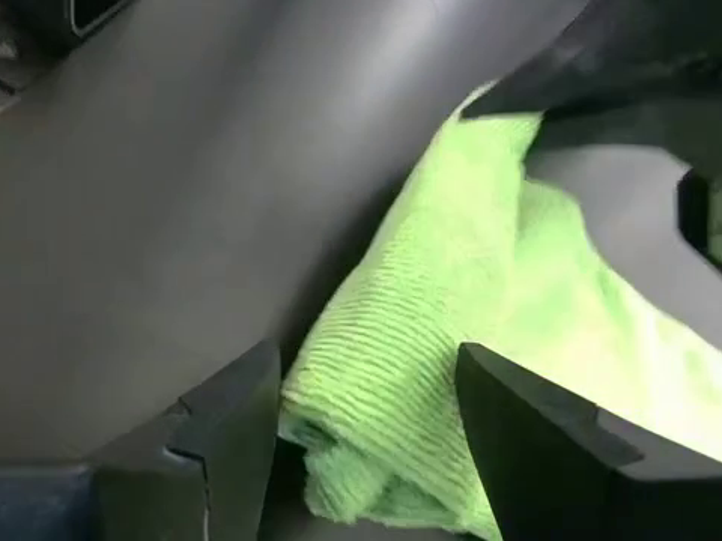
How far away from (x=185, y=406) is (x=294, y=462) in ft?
0.222

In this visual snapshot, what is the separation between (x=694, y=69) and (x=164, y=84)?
167 mm

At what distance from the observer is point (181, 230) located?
14.2 centimetres

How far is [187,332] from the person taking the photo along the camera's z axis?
130 mm

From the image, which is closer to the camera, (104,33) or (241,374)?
(241,374)

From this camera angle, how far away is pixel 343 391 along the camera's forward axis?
103 mm

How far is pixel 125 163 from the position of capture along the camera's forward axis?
0.142 m

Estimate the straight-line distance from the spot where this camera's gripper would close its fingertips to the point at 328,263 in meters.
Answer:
0.063

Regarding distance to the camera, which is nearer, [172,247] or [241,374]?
[241,374]

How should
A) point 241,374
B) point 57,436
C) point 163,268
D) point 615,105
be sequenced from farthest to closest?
point 615,105, point 163,268, point 57,436, point 241,374

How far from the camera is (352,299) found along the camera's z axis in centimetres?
12.1

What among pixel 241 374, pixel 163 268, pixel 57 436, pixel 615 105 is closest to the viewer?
pixel 241 374

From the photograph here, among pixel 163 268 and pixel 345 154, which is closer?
pixel 163 268

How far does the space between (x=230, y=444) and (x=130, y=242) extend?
8.7 centimetres

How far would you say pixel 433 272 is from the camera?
12.5 centimetres

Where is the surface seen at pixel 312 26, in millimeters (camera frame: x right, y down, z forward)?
(-23, -112, 224)

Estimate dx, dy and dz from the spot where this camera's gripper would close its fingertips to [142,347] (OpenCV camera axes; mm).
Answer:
(-58, 1, 12)

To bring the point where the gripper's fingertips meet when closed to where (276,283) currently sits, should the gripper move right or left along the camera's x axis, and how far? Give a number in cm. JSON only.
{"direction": "left", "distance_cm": 2.8}

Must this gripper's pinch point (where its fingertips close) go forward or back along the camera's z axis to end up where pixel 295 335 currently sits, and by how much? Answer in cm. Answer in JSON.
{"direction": "forward", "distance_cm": 3.8}

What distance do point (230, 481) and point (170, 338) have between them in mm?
70

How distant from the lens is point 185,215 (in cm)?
14.5

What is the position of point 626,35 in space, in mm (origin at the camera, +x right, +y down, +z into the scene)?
(79, -70, 152)

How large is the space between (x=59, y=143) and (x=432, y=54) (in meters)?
0.204

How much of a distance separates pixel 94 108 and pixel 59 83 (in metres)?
0.012

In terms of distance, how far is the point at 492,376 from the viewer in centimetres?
8.8

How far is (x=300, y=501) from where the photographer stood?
126 millimetres

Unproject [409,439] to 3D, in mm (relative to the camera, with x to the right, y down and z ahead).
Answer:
(10, 35, 103)
